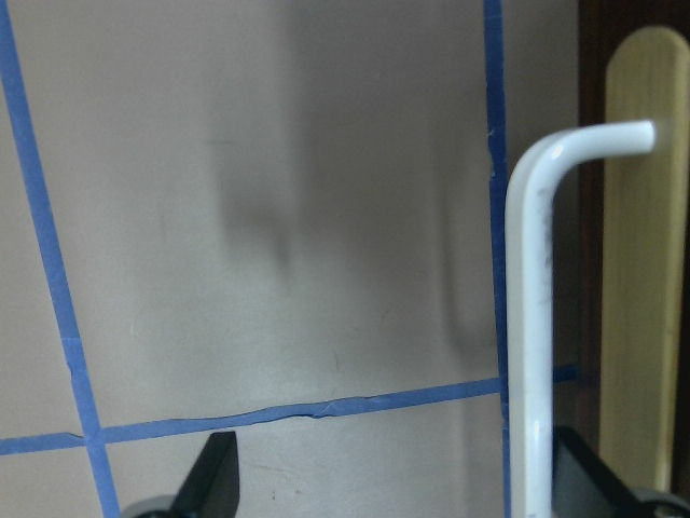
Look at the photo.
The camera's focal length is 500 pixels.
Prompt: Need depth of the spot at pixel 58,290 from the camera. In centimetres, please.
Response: ~26.5cm.

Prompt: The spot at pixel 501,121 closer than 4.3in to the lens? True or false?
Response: False.

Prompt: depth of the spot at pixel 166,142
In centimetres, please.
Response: ~25.5cm.

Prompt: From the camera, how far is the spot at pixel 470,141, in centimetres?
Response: ~26.9cm.

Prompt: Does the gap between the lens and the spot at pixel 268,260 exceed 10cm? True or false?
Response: True.

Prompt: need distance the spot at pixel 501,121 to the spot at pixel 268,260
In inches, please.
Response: ~5.7in.

